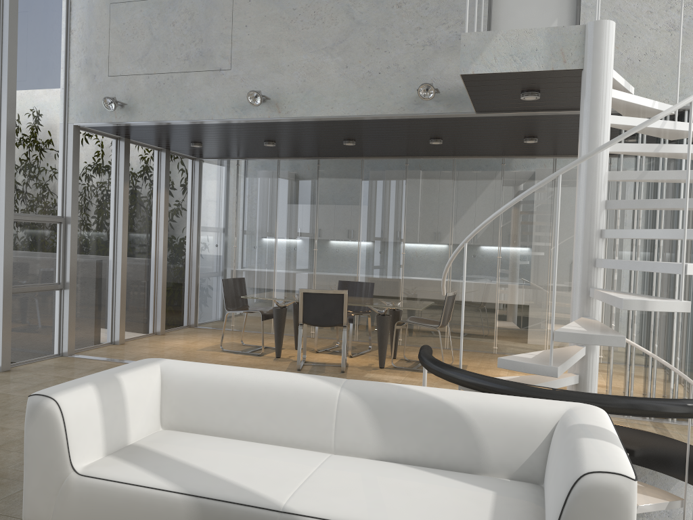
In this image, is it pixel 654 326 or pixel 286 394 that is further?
pixel 654 326

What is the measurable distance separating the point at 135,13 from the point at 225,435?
5.28m

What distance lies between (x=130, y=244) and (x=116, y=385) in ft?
17.9

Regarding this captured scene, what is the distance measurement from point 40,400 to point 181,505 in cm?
84

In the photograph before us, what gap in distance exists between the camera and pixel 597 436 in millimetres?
2388

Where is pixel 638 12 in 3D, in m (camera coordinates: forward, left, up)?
(5.15, -2.51, 2.12)

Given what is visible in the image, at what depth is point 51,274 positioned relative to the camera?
684 centimetres

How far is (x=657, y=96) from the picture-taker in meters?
5.12

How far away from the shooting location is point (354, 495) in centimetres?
252

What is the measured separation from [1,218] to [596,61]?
563 centimetres

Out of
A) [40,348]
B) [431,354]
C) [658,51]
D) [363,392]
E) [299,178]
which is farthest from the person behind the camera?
[299,178]

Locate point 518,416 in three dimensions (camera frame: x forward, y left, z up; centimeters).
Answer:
(283, -81, -73)

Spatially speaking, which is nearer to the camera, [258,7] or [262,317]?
[258,7]

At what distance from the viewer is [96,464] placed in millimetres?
2757

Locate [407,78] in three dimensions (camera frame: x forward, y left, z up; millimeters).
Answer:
(5753, -581, 1742)

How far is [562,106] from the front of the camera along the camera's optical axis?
5211 millimetres

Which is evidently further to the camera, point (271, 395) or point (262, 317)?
point (262, 317)

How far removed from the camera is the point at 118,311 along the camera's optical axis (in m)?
7.85

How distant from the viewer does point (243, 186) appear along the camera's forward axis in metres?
9.30

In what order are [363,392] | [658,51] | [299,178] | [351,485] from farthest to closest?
[299,178] → [658,51] → [363,392] → [351,485]

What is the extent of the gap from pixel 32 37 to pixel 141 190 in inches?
95.4

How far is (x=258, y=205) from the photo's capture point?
30.4 feet

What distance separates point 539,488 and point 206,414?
1736mm
